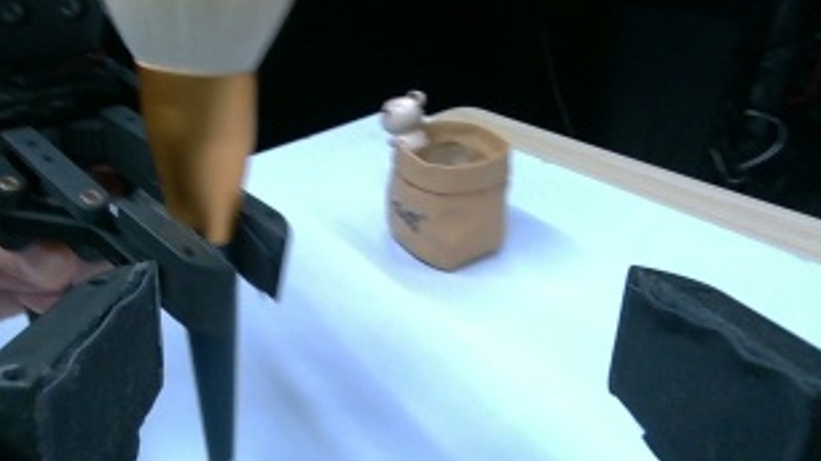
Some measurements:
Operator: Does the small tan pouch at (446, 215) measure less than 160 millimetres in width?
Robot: Yes
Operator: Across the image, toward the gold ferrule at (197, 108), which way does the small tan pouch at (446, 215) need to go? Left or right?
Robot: left
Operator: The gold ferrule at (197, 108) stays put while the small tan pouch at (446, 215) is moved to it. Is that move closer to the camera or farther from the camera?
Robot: closer
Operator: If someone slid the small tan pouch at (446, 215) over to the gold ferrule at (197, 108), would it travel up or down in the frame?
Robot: up
